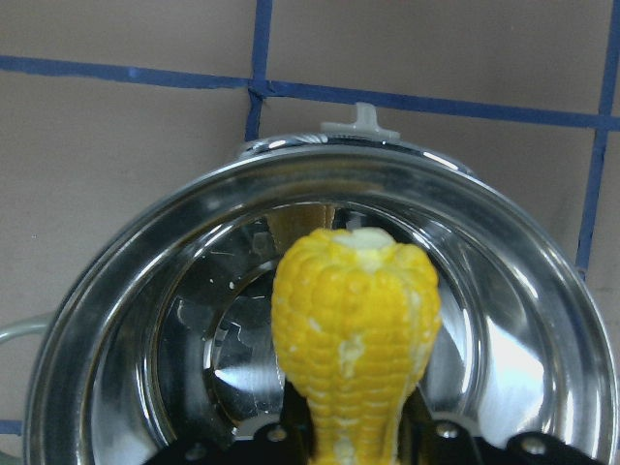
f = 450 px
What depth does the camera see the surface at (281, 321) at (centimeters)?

Approximately 13.1 cm.

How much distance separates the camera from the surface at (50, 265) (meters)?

Approximately 0.287 m.

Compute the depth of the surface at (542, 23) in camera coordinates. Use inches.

Approximately 11.3 in.

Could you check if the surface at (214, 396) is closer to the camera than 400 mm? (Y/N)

Y.

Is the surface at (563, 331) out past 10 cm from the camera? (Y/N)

Y.

